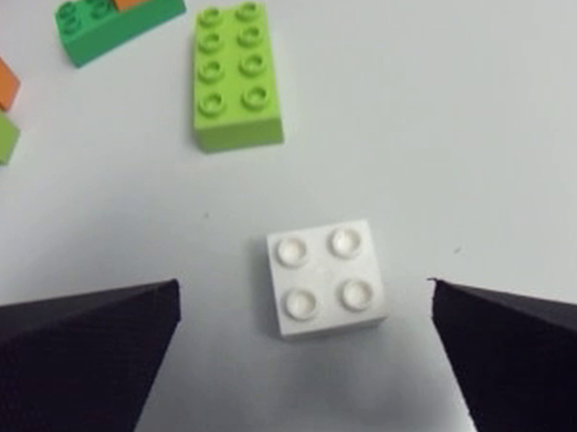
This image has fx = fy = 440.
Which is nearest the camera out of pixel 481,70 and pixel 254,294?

pixel 254,294

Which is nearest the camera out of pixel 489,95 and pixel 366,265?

pixel 366,265

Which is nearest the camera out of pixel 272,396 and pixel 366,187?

pixel 272,396

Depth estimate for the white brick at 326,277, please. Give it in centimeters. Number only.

12.7

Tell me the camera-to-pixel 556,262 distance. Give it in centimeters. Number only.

14.0

